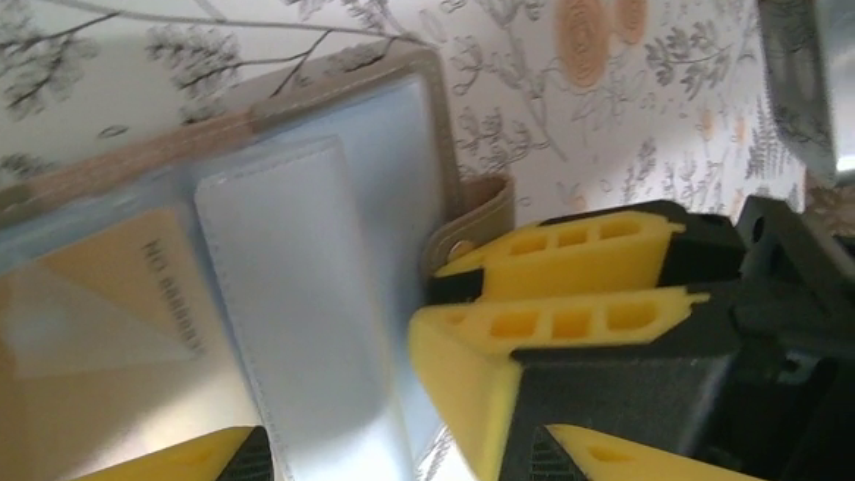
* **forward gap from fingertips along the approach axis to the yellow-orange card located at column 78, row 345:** 1.0 cm
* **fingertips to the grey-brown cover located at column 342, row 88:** 8.2 cm
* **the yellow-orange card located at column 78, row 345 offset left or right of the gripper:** left 5.5 cm
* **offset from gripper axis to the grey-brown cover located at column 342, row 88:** left 1.3 cm, up 4.6 cm
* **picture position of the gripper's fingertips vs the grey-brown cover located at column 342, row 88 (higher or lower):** lower
